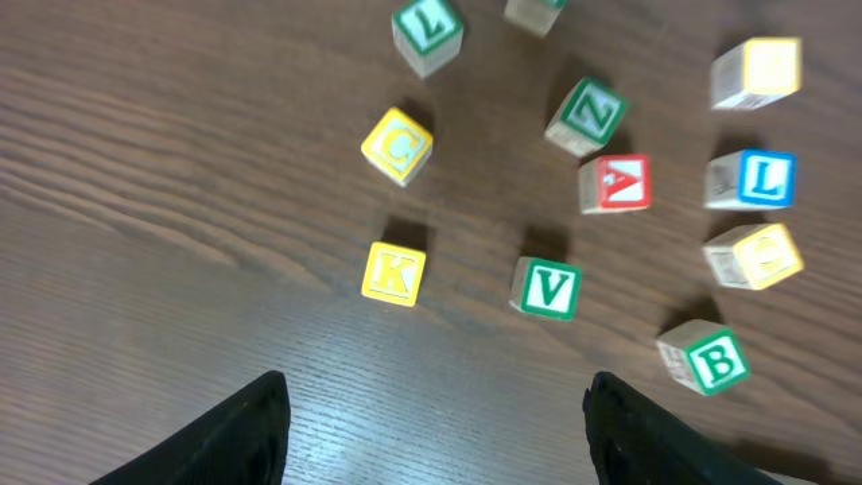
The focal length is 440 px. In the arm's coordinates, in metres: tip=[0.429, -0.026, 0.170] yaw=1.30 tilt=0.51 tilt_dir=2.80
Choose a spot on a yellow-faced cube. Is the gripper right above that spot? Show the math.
Yellow-faced cube: at (399, 142)
Where the gripper would land: (419, 312)
Error right in the image ≈ -0.013 m
Error up in the image ≈ 0.096 m
Image right, in the arm's axes = (cos(yaw), sin(yaw)) = (cos(1.30), sin(1.30)) = (0.267, 0.964)
Image up, in the arm's axes = (-sin(yaw), cos(yaw)) = (-0.964, 0.267)
Move = error right · image right + error up · image up = -0.013 · (0.267, 0.964) + 0.096 · (-0.964, 0.267) = (-0.096, 0.013) m
Target = tip + move = (0.429, -0.026) + (-0.096, 0.013) = (0.333, -0.013) m
Length of the move = √((-0.096)² + 0.013²) = 0.097 m
Lined up (within 0.02 m)? 0.097 ≥ 0.02, so no
